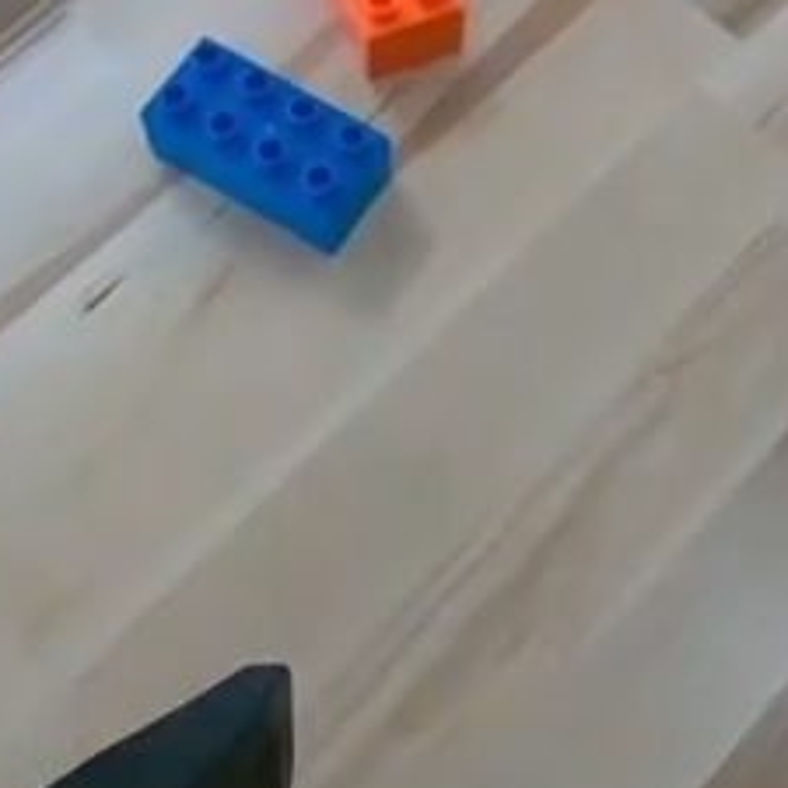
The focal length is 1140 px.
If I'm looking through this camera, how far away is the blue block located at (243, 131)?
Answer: Approximately 0.314 m
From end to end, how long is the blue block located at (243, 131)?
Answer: Approximately 0.066 m
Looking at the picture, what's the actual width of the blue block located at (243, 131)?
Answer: Approximately 0.034 m
